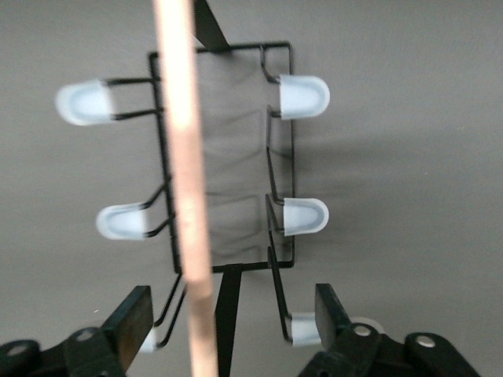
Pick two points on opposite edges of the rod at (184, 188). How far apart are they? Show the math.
Real span ≈ 1.3 cm
Opposite edges: (173, 189), (204, 187)
Span in the image = √((204 − 173)² + (189 − 187)²) = 31 px
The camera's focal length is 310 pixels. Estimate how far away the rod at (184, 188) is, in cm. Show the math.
Distance = focal length × real span ÷ span in the image = 310 × 1.3 ÷ 31 = 13.0 cm
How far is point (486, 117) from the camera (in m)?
0.299
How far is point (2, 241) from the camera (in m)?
0.339
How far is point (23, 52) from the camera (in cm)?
28.8
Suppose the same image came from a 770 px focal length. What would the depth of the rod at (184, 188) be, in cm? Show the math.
Distance = focal length × real span ÷ span in the image = 770 × 1.3 ÷ 31 = 32.3 cm
